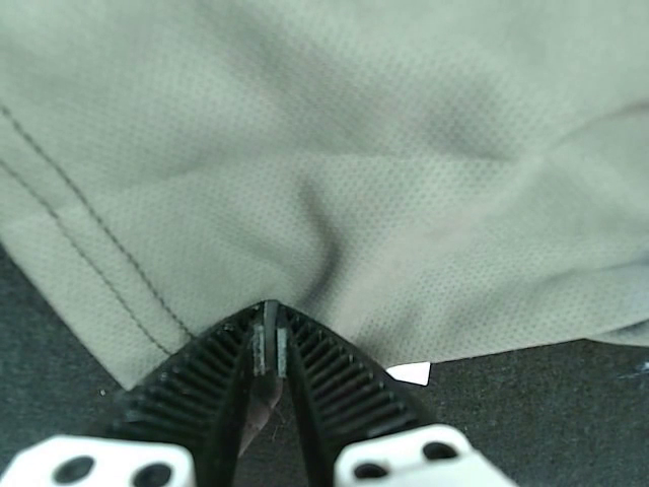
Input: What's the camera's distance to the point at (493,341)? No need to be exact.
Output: 6 inches.
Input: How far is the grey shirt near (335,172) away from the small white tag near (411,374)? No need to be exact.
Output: 3 inches.
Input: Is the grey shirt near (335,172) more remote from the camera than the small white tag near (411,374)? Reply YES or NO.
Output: NO.
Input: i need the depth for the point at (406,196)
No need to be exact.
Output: 6 inches.
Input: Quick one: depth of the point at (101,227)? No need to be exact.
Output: 6 inches.
